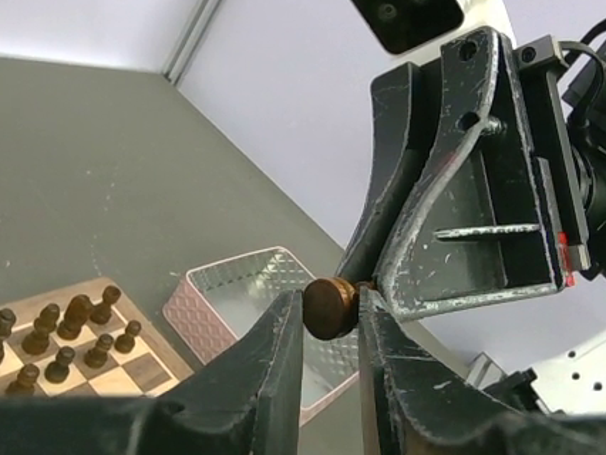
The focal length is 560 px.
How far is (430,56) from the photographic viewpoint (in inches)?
9.77

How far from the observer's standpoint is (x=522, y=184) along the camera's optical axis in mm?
196

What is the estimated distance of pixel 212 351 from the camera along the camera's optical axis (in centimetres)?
50.8

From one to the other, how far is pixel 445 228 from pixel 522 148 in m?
0.049

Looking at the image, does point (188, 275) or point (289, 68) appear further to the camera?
point (289, 68)

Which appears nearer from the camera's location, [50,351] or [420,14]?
[420,14]

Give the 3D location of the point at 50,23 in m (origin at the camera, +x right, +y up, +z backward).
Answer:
(-0.347, 0.281, -0.776)

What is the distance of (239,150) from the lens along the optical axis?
920mm

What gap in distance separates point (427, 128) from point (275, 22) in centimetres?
76.5

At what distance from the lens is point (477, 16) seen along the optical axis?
0.236 metres

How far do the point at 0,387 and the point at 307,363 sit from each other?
0.310 m

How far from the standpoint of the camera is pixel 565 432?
0.105 ft

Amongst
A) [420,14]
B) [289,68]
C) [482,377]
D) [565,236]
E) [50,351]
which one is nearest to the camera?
[565,236]

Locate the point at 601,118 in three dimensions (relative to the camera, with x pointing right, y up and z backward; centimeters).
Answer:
(13.8, 5.0, -25.0)

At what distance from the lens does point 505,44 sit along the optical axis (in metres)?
0.207

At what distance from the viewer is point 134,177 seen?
690 mm

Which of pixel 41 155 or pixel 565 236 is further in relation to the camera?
pixel 41 155

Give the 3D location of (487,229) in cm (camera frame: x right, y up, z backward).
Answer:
(6.1, -0.1, -18.2)

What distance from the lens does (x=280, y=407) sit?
8.7 centimetres

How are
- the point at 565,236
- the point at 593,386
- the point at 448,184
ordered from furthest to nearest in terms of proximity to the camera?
the point at 593,386 > the point at 565,236 > the point at 448,184

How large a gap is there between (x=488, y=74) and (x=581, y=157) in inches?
3.56

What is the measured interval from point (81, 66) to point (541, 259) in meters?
0.797

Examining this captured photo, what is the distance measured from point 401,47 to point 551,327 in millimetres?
670
